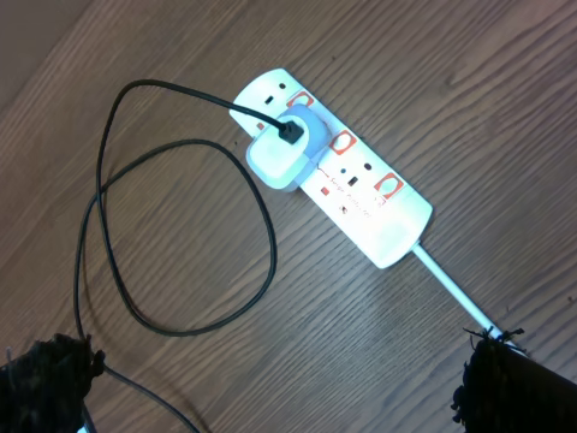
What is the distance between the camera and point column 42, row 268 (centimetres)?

45.8

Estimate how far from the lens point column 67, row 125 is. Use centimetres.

46.0

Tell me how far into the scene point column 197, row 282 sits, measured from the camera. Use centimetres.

39.2

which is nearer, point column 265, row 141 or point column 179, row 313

point column 265, row 141

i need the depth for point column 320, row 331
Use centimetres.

35.1

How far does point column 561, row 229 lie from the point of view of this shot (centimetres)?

29.8

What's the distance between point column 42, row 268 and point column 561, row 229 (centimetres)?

52.9

